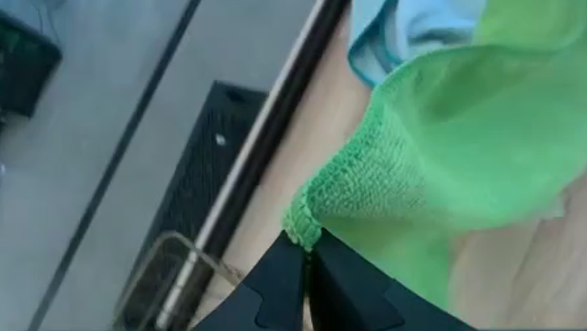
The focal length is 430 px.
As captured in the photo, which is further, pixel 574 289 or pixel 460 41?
pixel 460 41

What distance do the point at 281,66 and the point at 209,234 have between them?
1267mm

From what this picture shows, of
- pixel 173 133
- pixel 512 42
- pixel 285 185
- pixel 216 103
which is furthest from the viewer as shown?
pixel 173 133

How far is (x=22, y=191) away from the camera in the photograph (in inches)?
90.14

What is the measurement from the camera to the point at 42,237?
209.3 cm

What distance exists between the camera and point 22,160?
93.60 inches

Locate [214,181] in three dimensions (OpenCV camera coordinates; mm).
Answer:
(-163, 34, 862)

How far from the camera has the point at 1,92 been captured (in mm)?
2382

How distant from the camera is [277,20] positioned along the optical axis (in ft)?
5.728

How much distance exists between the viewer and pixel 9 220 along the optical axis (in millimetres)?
2273

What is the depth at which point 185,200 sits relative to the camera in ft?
2.911

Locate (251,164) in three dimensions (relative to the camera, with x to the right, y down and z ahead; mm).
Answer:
(-50, -1, 495)

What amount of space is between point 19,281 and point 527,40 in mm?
2525

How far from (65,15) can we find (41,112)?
66.4 cm

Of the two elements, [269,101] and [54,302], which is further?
[54,302]

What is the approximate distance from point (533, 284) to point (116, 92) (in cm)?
216.0

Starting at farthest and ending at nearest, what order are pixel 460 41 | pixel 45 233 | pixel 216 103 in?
pixel 45 233 → pixel 216 103 → pixel 460 41

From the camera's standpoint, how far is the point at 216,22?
192.1 cm

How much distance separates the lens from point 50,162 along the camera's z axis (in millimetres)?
2244

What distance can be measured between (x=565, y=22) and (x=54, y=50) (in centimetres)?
285.8

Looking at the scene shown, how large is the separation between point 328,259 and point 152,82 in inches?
82.86

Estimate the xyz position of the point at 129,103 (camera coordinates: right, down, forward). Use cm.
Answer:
(-81.9, -31.0, 206.4)

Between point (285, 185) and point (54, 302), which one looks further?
point (54, 302)
